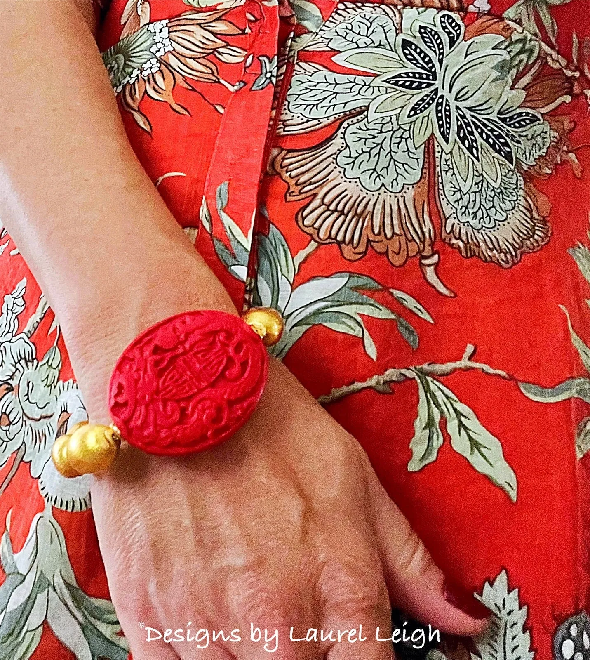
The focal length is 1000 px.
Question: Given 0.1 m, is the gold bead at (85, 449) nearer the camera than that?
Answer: no

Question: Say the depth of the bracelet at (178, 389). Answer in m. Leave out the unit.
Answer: 0.306

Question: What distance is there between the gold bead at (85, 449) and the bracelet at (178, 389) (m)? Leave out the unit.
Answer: 0.033

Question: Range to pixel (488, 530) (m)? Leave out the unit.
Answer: 0.319

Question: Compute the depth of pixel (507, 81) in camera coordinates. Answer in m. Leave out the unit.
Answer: 0.379

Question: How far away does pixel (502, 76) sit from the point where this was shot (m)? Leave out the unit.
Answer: 0.379

